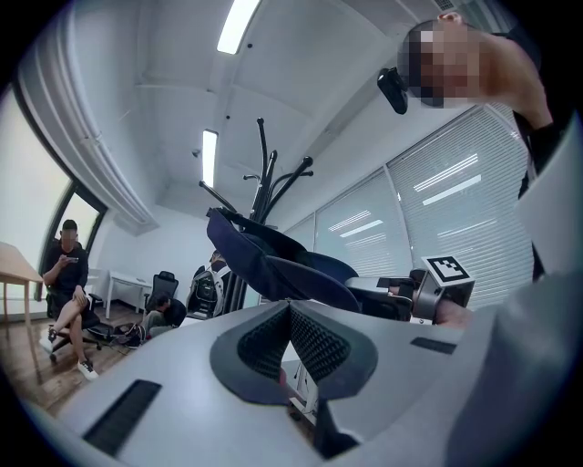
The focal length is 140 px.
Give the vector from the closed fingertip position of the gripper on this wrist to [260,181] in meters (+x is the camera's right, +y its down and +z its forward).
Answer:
(-0.098, -0.215, 0.300)

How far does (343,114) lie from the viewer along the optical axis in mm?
1601

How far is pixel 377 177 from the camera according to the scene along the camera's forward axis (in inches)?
46.81

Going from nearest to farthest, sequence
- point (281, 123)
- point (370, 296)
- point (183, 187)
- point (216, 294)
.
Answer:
point (370, 296), point (216, 294), point (281, 123), point (183, 187)

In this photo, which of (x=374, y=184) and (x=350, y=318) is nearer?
(x=350, y=318)

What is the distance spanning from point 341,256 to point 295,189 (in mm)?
2005

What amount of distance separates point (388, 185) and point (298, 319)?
1.424 meters

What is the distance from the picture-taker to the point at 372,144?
51.18 inches

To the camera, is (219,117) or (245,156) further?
(245,156)

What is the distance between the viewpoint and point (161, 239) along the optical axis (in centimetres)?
246.3

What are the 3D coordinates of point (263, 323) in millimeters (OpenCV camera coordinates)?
(-15, 54, 72)

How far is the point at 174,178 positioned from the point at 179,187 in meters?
0.302

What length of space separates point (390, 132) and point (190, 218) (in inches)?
158.13

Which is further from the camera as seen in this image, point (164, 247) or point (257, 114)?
point (164, 247)

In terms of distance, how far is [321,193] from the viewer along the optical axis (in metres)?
2.054

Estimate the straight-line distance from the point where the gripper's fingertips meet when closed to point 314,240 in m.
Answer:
1.868

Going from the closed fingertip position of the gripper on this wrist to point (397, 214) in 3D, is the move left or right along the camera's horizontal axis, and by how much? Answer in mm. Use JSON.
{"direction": "right", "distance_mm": 883}

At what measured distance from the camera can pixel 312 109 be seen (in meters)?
1.585

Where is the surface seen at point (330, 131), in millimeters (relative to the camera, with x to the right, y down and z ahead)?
(658, -1639, 1892)

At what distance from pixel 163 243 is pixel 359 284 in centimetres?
374.3

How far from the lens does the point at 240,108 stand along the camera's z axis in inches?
61.72

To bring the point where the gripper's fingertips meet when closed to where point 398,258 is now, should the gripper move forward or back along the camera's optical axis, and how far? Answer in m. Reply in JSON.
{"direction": "forward", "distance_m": 0.781}

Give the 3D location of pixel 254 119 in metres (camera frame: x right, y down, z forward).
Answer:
(-0.547, -1.761, 1.758)

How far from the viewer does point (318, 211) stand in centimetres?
201.9

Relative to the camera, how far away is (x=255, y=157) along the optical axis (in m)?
2.422

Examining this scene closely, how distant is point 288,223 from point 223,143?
2014mm

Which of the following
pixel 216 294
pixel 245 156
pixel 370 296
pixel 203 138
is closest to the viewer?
pixel 370 296
